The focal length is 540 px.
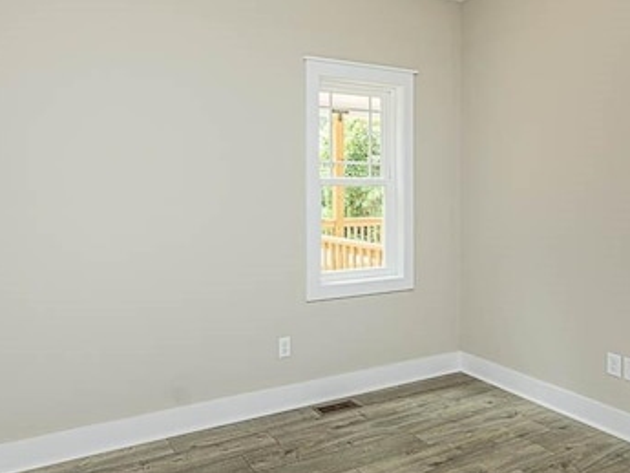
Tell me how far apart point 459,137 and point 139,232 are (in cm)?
248

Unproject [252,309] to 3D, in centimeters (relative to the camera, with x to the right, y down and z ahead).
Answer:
(-38, 43, 336)

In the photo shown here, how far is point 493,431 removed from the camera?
3.21m

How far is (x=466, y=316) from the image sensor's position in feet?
13.7

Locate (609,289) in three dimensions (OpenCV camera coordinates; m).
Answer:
(1.68, 0.29, 3.15)

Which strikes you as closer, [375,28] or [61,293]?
[61,293]

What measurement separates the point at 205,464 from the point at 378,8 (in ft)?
9.92

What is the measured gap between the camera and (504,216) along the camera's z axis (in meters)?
3.80

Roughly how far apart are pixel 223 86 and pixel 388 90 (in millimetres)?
1310

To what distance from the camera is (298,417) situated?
134 inches

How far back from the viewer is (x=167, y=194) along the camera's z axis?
303 cm

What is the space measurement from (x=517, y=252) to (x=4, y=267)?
309cm

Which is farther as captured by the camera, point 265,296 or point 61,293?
point 265,296

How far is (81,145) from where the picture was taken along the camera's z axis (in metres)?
2.77

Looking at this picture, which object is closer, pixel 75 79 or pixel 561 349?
pixel 75 79

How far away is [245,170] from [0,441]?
185cm

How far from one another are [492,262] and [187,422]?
90.8 inches

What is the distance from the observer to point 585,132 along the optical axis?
3213 millimetres

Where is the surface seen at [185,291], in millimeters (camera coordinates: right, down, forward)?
(-744, 303, 3131)

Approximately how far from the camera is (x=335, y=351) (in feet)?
12.1

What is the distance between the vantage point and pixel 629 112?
296 cm
